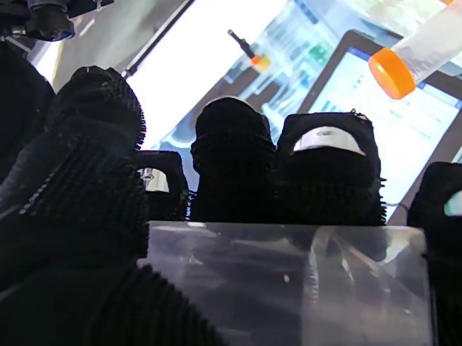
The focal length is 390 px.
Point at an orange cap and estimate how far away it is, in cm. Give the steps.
Pixel: (390, 72)
Opposite edges: (376, 53), (407, 94)
Apparent size = sqrt((407 - 376)**2 + (94 - 53)**2) = 51 px
Actual size ~ 3.3 cm
Depth = focal length * actual size / apparent size = 390 * 3.3 / 51 = 25.2 cm
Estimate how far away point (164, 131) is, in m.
1.191
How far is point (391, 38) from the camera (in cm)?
85.1
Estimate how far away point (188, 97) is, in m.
1.180
